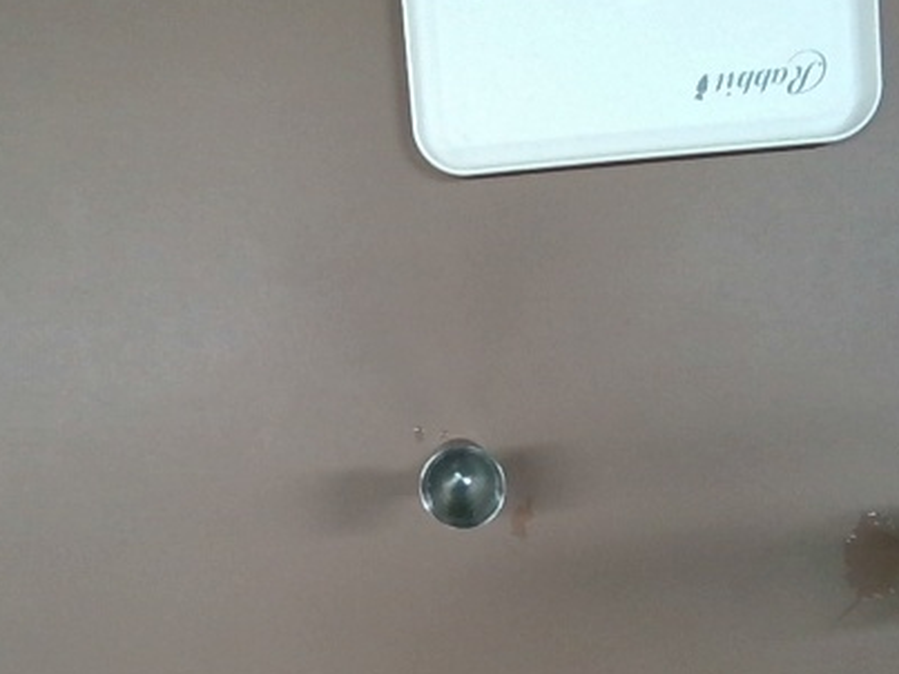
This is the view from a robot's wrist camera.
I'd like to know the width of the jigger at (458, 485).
A gripper closing on the jigger at (458, 485) needs an opening of about 1.9 inches.
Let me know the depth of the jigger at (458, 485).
Relative to the camera, the jigger at (458, 485) sits at a depth of 19.2 inches.
